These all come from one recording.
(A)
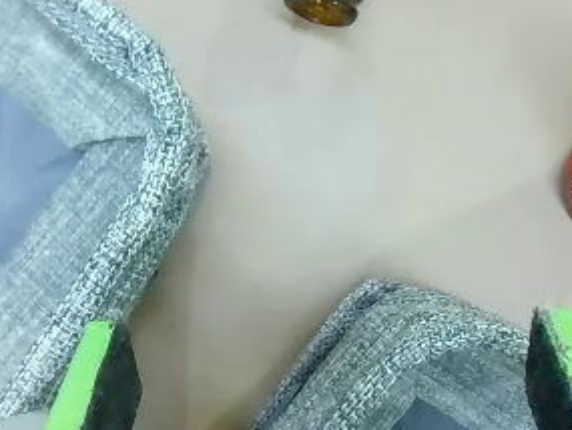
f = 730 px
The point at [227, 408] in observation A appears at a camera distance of 25.2 cm.
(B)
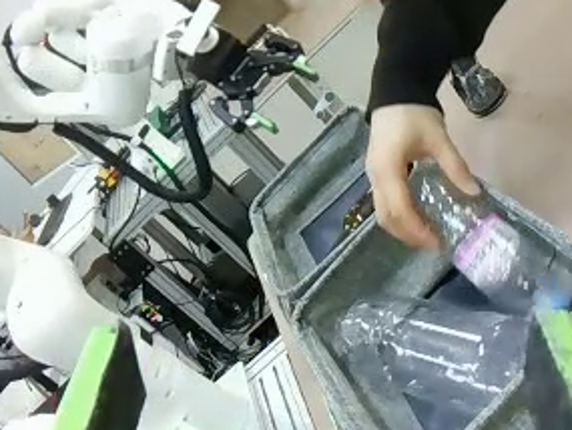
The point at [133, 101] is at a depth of 104.3 cm.
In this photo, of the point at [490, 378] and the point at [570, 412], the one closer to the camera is the point at [570, 412].
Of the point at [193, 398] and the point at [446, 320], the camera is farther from the point at [193, 398].
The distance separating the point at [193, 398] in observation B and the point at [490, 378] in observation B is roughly 56.7 cm.
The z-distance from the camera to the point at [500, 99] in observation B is 88.9 cm.
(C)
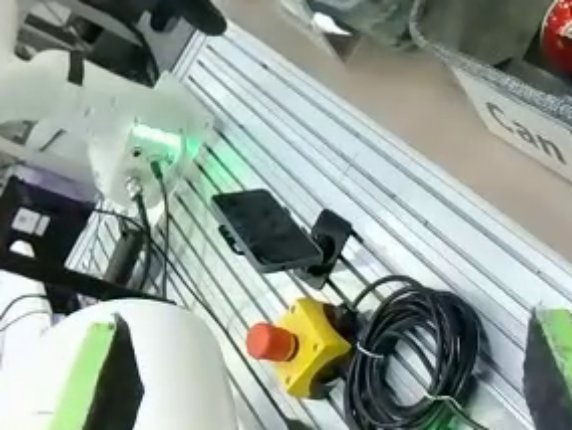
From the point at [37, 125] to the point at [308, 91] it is 42.7 cm.
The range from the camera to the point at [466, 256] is 67.3 cm.
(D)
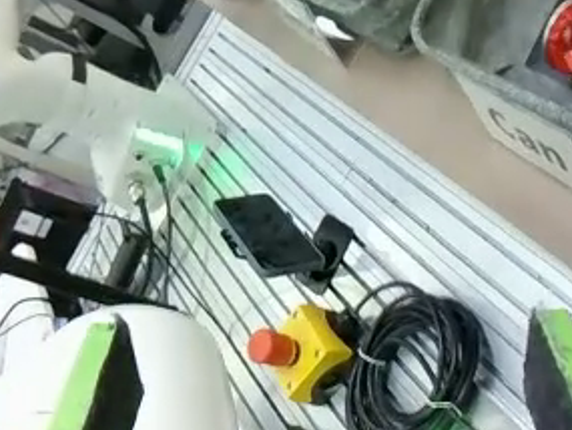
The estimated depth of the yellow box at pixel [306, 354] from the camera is 71.7 cm.
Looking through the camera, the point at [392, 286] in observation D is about 72.7 cm away.
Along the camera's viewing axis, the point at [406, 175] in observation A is 26.1 cm out.
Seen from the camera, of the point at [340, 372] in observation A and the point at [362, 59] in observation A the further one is the point at [362, 59] in observation A.
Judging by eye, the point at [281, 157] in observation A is 25.6 cm from the camera.
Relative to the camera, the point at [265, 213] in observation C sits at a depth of 79.8 cm.
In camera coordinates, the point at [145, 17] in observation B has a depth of 100.4 cm.
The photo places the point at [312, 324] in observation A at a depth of 25.6 cm.
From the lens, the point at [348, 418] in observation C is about 68.2 cm away.
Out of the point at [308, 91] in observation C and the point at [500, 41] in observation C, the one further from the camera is the point at [308, 91] in observation C.
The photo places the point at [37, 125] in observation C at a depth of 105.9 cm.
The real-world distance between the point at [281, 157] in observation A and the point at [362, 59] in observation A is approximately 4.7 cm.
